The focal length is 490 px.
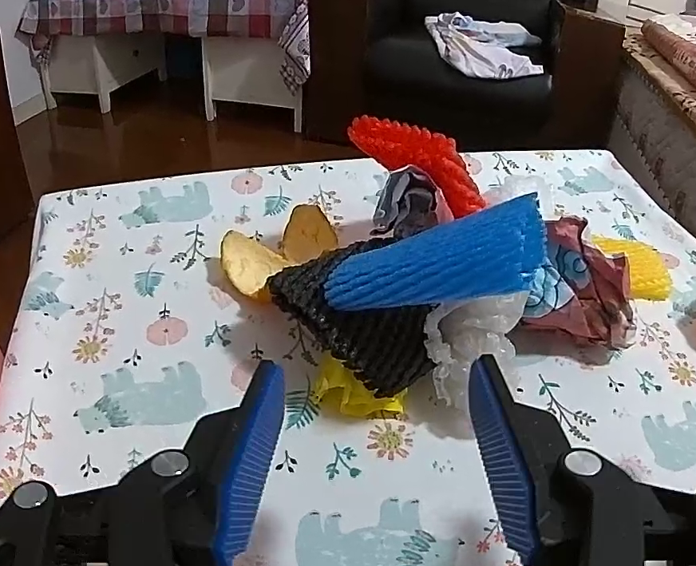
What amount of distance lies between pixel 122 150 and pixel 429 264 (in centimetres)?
158.8

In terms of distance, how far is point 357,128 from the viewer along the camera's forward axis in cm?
25.9

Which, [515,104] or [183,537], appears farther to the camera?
[515,104]

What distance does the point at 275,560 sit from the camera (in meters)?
0.17

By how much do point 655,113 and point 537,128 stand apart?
395mm

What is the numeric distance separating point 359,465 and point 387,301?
0.07 metres

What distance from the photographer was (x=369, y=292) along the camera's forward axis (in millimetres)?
199

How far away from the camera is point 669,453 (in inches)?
7.75

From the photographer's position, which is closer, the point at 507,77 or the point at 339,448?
the point at 339,448

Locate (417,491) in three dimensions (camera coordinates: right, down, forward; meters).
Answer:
(0.028, 0.088, 0.193)

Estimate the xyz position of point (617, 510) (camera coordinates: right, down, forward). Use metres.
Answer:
(0.041, 0.037, 0.063)

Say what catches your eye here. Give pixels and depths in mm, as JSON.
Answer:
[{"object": "floral cloth", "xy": [374, 555], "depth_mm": 170}]

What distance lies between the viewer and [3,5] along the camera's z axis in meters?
1.36

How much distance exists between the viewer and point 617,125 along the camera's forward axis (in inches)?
44.97

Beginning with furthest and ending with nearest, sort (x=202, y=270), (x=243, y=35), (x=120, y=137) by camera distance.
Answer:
1. (x=120, y=137)
2. (x=243, y=35)
3. (x=202, y=270)

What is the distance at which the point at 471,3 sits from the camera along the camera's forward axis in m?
1.46

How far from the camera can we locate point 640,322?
27.2 centimetres

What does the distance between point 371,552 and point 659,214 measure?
36.4 cm
